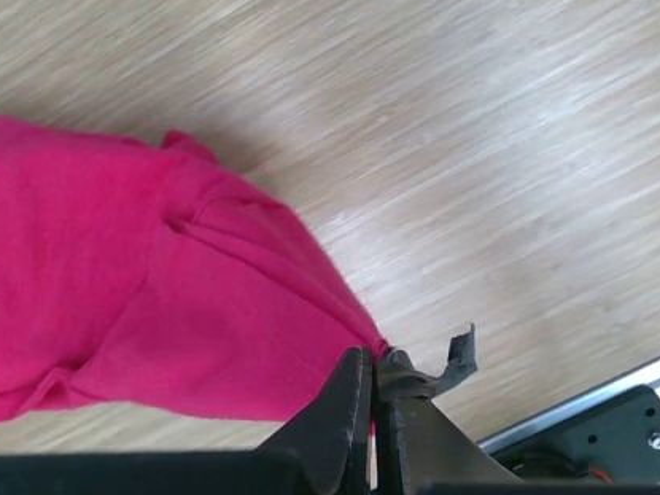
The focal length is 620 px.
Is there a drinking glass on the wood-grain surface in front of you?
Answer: No, there is no drinking glass in view.
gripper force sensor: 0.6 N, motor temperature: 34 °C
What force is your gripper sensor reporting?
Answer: My gripper force sensor is reporting 0.6 N.
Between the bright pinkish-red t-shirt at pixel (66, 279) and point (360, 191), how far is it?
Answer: 0.170m.
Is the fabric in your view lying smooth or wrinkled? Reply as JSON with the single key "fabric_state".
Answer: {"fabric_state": "wrinkled"}
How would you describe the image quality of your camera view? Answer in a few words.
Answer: Well lit but slightly soft
